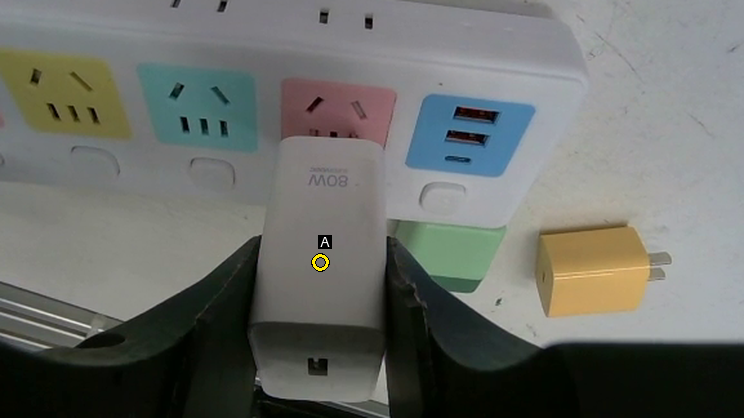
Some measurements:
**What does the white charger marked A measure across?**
3.0cm

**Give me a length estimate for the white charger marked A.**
7.1cm

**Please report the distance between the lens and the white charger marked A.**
11.9cm

